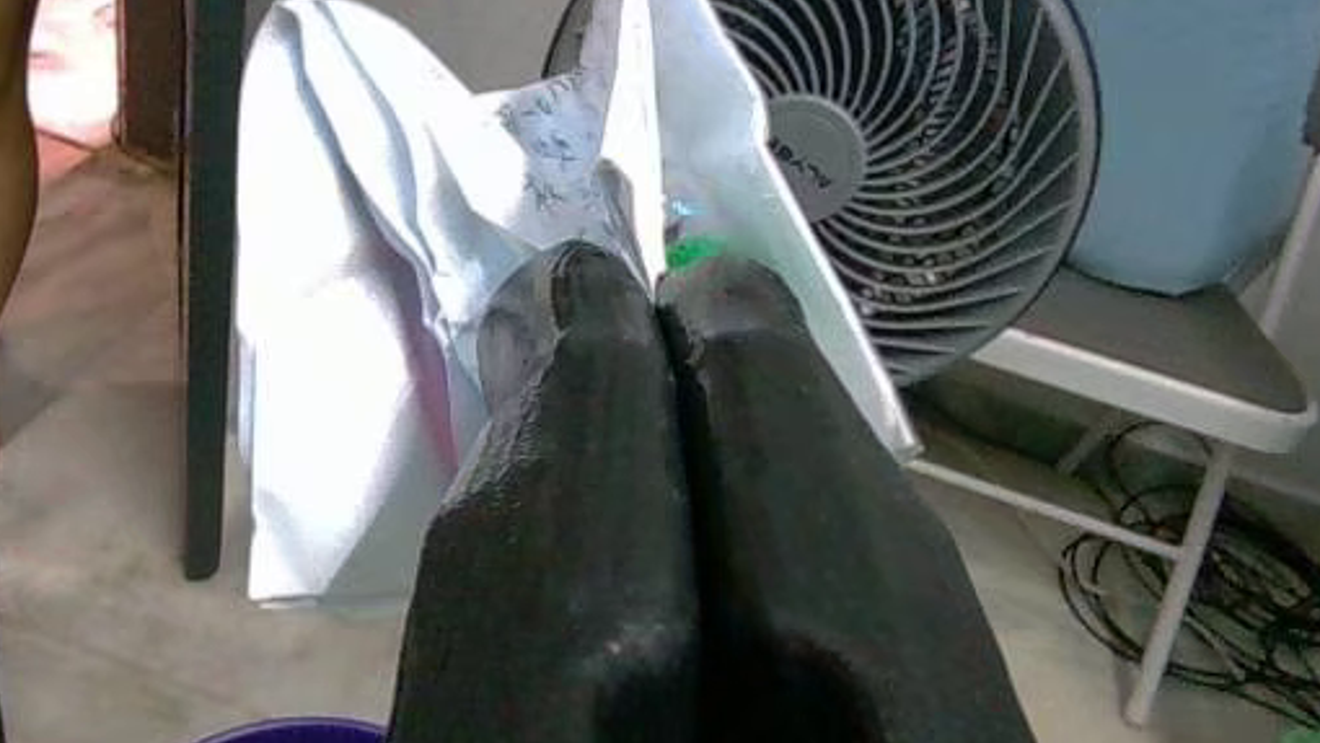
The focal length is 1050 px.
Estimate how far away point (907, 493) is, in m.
0.066
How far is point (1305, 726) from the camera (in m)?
1.113
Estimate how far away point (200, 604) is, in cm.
97.6
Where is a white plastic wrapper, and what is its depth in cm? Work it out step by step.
Position in the image: (397, 190)
Edge pixels: (237, 318), (775, 169)
Span in the image = sqrt((775 - 237)^2 + (318 - 169)^2) = 558 px
Actual span ≈ 6.4 cm
Distance = focal length * actual span / span in the image = 1050 * 6.4 / 558 = 12.0 cm
